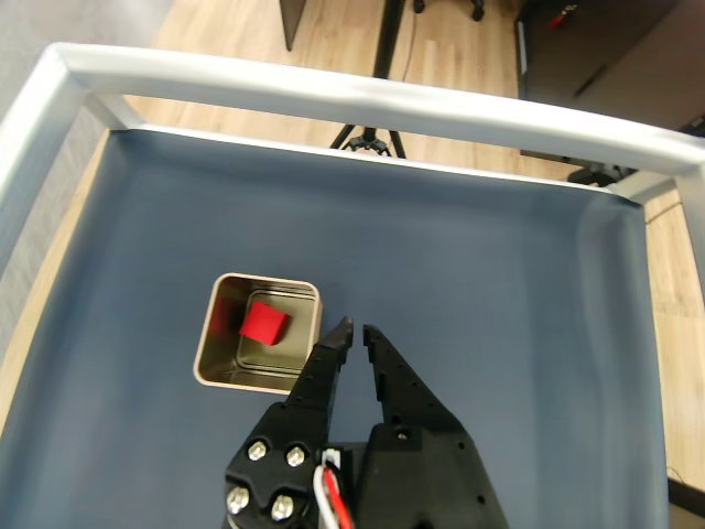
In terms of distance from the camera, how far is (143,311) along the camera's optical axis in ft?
0.930

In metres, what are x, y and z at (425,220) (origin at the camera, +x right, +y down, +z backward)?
(0.099, -0.053, -0.332)

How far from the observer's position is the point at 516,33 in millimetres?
1387

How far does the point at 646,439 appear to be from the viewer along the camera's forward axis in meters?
0.256

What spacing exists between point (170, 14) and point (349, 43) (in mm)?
925

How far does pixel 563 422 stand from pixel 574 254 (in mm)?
188

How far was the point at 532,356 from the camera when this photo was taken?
282mm

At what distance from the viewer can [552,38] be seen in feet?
3.701

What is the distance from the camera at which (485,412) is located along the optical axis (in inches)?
10.30

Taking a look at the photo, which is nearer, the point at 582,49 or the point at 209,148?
the point at 209,148

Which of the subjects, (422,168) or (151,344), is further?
(422,168)

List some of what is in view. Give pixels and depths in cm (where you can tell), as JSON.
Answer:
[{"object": "container", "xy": [225, 371]}, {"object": "red cube", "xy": [263, 324], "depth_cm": 26.5}]

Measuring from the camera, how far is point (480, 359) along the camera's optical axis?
0.279 metres

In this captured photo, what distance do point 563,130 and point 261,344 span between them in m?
0.344

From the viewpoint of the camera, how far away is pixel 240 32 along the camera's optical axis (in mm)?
1320

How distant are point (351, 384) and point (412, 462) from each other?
204 millimetres

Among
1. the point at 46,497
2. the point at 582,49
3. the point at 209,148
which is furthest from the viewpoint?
the point at 582,49

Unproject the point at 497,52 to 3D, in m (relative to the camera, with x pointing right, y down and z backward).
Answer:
(0.758, -1.053, -1.333)
